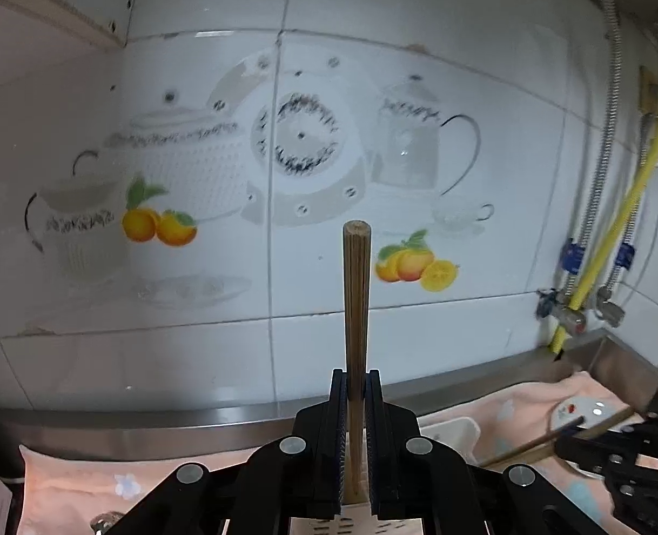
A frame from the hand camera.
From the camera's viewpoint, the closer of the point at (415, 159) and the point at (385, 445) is the point at (385, 445).
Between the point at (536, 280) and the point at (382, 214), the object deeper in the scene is the point at (536, 280).
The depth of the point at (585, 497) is 0.282 metres.
